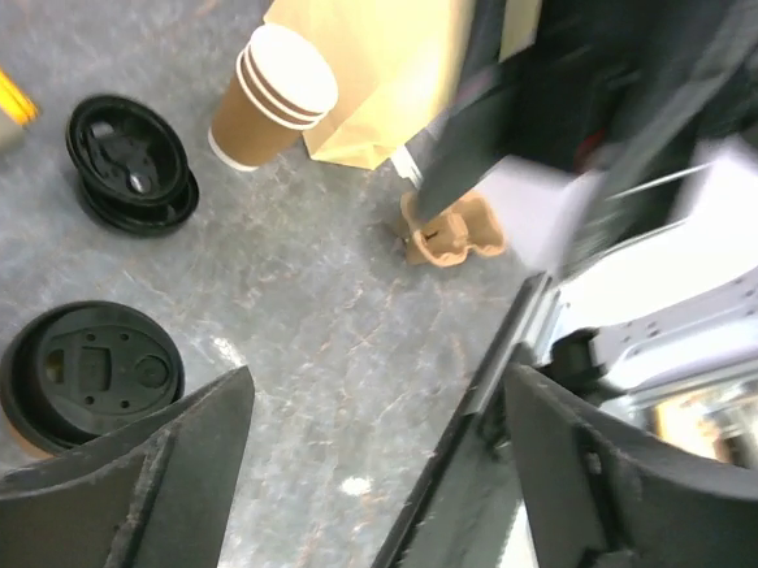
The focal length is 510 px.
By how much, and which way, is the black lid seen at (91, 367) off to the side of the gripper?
14.9 centimetres to the left
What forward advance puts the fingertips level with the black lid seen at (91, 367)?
6.5 centimetres
